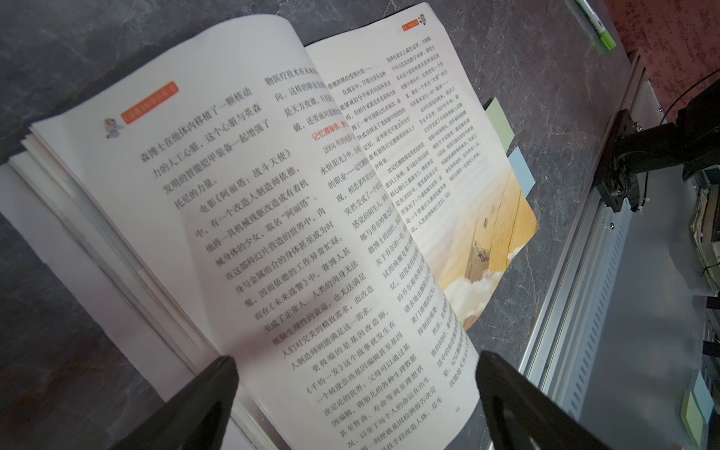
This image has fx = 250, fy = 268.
[request] To the gripper's fingertips, which is closer: the pale green sticky note at [496, 114] or the white page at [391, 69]?
[reply] The white page
[request] Judging by the photo, is the light blue sticky note at [516, 158] more to the left or more to the right than the white page?
[reply] Right
[request] As the frame is displayed, does the white page sit down or up from the light blue sticky note at [516, 158]?
[reply] Up
